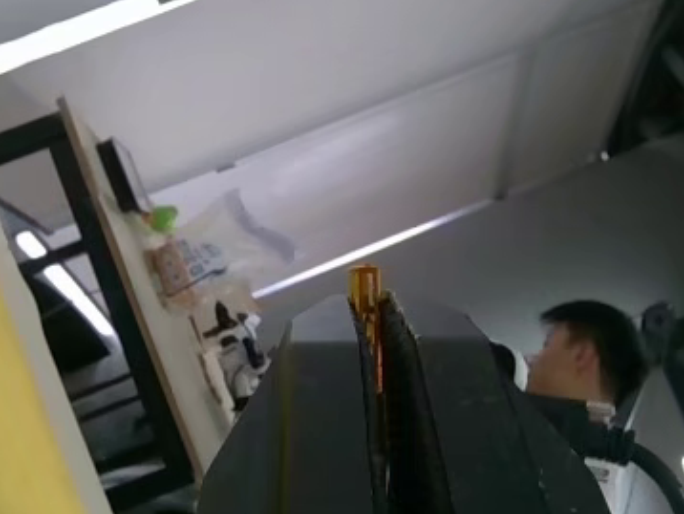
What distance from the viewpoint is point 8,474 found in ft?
1.497

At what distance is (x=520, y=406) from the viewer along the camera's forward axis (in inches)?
2.81

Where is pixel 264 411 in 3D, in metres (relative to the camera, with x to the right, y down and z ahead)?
(-0.008, 0.015, 0.072)

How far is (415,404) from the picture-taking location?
2.87 inches

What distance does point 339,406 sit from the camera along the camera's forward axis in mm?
69

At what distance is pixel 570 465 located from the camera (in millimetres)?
66

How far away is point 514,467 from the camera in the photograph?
0.065m

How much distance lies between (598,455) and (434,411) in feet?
0.481

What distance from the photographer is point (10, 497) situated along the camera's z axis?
444 mm

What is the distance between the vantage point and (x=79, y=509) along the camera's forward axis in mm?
565

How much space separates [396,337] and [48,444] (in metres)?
0.541

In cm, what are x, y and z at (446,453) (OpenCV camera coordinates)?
(0.9, 1.7, 6.5)
